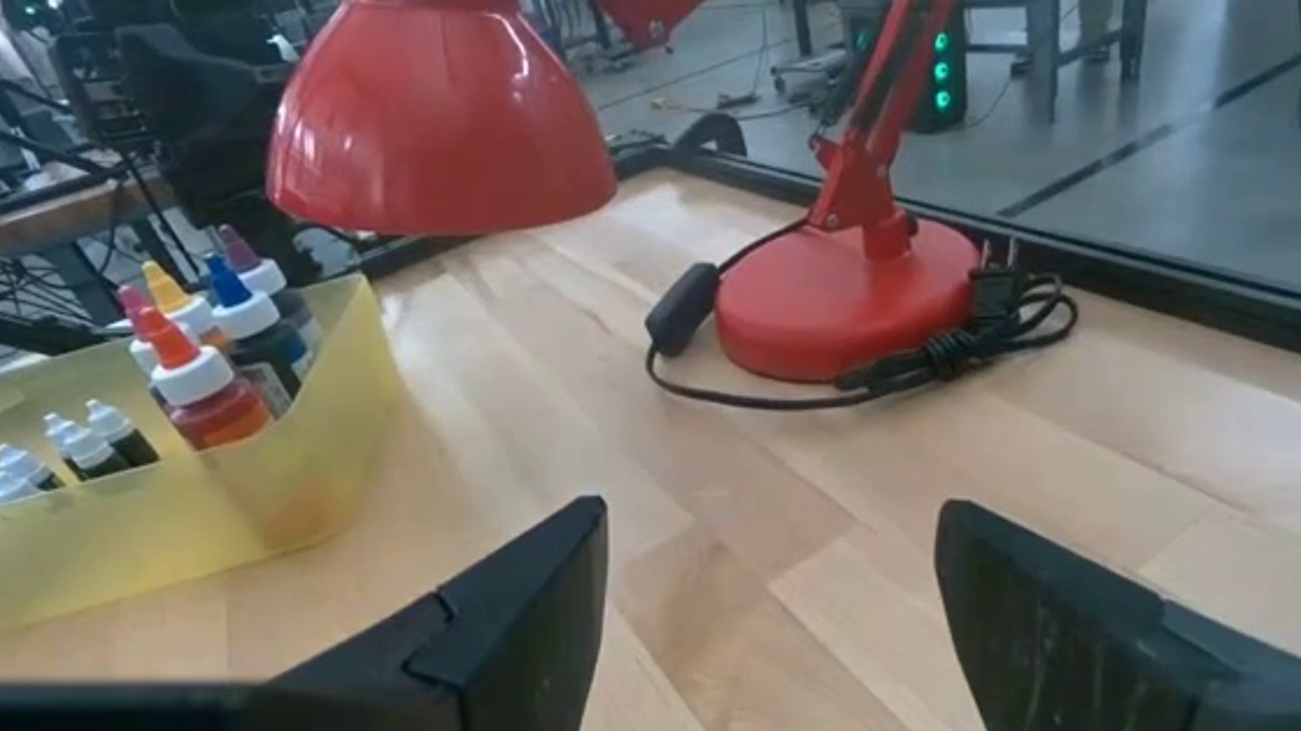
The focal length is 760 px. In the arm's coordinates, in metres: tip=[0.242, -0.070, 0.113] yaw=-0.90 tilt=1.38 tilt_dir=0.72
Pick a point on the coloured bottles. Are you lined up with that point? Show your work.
Coloured bottles: at (198, 357)
Going straight down, the gripper lands: below the image
Error right in the image ≈ -0.241 m
Error up in the image ≈ 0.200 m
Image right, in the arm's axes = (cos(yaw), sin(yaw)) = (cos(-0.90), sin(-0.90)) = (0.622, -0.783)
Image up, in the arm's axes = (-sin(yaw), cos(yaw)) = (0.783, 0.622)
Move = error right × image right + error up × image up = -0.241 × (0.622, -0.783) + 0.200 × (0.783, 0.622) = (0.007, 0.313) m
Goal = tip + move = (0.242, -0.070) + (0.007, 0.313) = (0.249, 0.243) m
Length of the move = √(0.007² + 0.313²) = 0.313 m
Lined up (within 0.02 m)? 0.313 ≥ 0.02, so no
